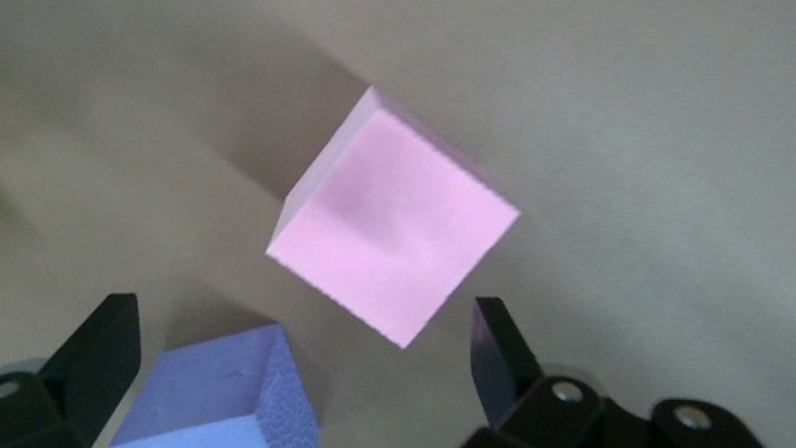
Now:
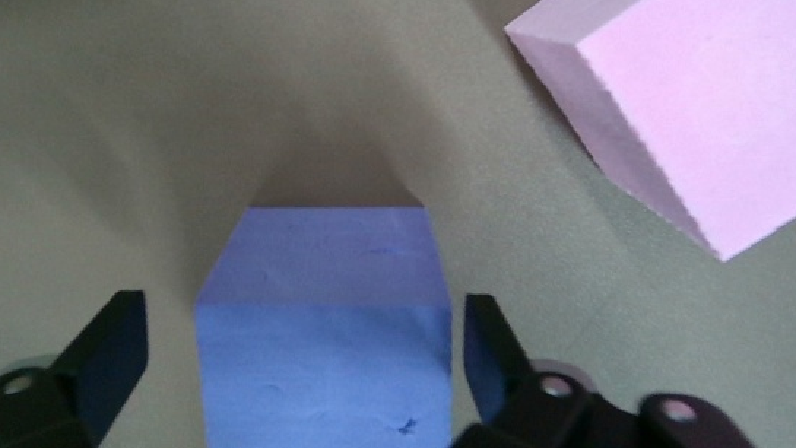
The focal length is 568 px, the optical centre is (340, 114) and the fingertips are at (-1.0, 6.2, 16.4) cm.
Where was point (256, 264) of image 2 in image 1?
[152, 404]
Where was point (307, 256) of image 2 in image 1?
[186, 388]
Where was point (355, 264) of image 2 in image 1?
[210, 393]
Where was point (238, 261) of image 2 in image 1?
[142, 404]
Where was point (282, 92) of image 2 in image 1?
[158, 274]
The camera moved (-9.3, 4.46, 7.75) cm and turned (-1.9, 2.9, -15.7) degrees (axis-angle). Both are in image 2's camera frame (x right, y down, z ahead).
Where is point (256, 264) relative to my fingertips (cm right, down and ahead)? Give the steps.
Match in image 1: (152, 404)
Lens distortion: small
Without the rotation = (152, 404) rotated by (1.9, -2.9, 15.7) degrees = (53, 321)
Parallax in x = 53 - 256 = -203 px
Pixels from centre = 53 - 340 = -287 px
Depth = (focal length · move right - pixels from centre · move ahead) / parallax = (568 · (-9.3) - (-287) · 7.75) / (-203) = (-5282.4 - (-2224.25)) / (-203) = -3058.15 / (-203) = 15.1 cm
Right of the camera = (x - centre x) · depth / focal length = (256 - 340) · 15.1 / 568 = -2.2 cm
Down from the camera = (y - centre y) · depth / focal length = (264 - 114) · 15.1 / 568 = 4.0 cm
From the fingertips = (right, down, depth) - fingertips = (-2.2, 4.0, 15.1) - (-1.0, 6.2, 16.4) = (-1.2, -2.2, -1.3) cm
Between the fingers? no
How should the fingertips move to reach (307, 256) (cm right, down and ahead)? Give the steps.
Match in image 1: (186, 388)
Lens distortion: small
Without the rotation = (186, 388) rotated by (1.9, -2.9, 15.7) degrees = (91, 314)
Parallax in x = 91 - 307 = -216 px
Pixels from centre = 91 - 340 = -249 px
Depth = (focal length · move right - pixels from centre · move ahead) / parallax = (568 · (-9.3) - (-249) · 7.75) / (-216) = (-5282.4 - (-1929.75)) / (-216) = -3352.65 / (-216) = 15.5 cm
Right of the camera = (x - centre x) · depth / focal length = (307 - 340) · 15.5 / 568 = -0.9 cm
Down from the camera = (y - centre y) · depth / focal length = (256 - 114) · 15.5 / 568 = 3.9 cm
From the fingertips = (right, down, depth) - fingertips = (-0.9, 3.9, 15.5) - (-1.0, 6.2, 16.4) = (0.1, -2.3, -0.9) cm
Between the fingers? no
